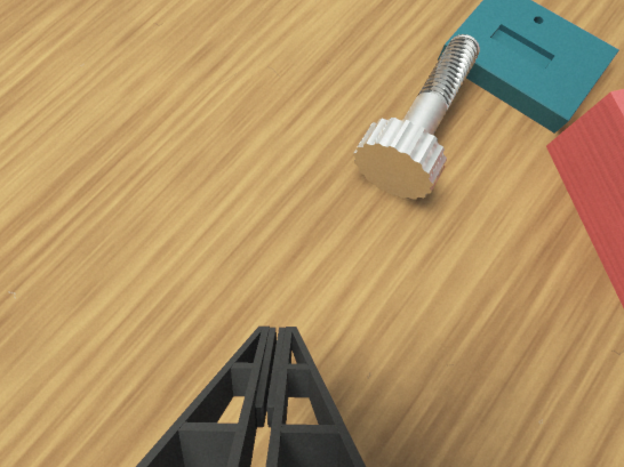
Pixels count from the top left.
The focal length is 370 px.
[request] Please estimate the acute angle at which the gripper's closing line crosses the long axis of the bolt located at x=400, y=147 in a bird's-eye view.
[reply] 60 deg
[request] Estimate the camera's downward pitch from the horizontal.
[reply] 73 deg
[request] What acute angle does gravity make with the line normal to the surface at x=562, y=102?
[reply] 0 deg
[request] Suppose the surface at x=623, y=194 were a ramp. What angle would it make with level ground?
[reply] 90 deg
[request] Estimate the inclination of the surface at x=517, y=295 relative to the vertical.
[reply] 90 deg
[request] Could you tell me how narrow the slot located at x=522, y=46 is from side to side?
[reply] 11 mm
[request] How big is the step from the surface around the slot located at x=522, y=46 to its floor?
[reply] 3 mm
